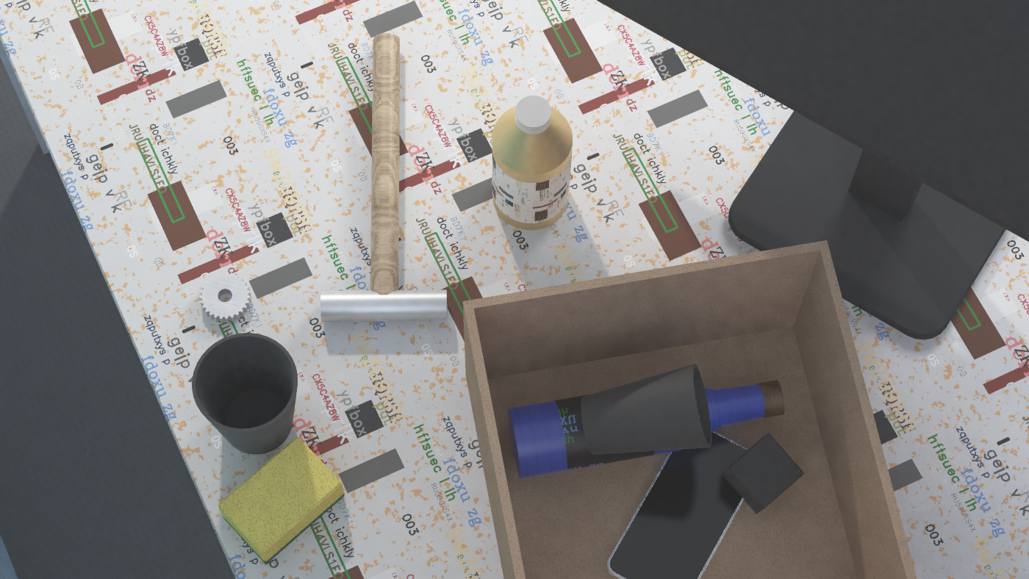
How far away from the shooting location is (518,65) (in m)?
1.946

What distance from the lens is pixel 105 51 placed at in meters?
1.949

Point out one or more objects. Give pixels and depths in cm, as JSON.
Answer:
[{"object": "cup", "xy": [248, 391], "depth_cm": 181.5}, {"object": "monitor", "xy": [908, 122], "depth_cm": 170.9}]

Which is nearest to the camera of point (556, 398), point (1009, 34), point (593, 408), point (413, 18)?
point (1009, 34)

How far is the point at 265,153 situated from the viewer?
190.9cm

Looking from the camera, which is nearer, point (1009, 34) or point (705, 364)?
point (1009, 34)

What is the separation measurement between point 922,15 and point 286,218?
618 mm

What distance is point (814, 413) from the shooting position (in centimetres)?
181.2

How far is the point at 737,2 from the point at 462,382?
407 millimetres

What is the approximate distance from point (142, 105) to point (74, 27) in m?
0.108

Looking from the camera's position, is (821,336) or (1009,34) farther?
(821,336)

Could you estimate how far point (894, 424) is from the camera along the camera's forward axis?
181.2 cm

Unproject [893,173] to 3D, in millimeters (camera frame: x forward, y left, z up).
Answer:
(1814, -329, 101)

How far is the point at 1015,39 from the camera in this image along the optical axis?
60.15 inches

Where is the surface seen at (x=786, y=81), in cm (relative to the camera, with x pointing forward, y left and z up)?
(176.9, -23.1, 17.6)

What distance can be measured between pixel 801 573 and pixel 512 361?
11.95 inches

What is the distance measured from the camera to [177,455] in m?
2.733

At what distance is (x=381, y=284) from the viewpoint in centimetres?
183.2
